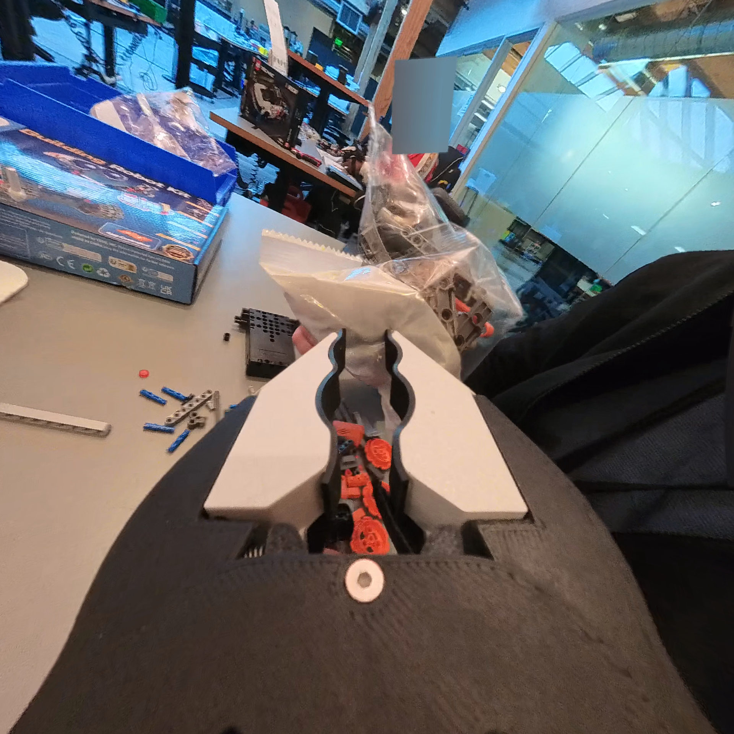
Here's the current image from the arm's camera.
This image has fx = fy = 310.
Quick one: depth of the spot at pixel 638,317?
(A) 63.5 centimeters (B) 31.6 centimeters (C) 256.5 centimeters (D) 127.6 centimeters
B
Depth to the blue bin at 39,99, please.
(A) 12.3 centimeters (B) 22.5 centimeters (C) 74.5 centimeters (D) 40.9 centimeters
D
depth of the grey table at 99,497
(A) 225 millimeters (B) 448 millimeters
A
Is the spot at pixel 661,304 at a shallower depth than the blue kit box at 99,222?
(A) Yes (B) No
A
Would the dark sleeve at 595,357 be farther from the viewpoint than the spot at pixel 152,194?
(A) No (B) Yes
A
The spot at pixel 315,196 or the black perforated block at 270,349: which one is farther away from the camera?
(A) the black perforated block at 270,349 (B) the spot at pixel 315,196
B
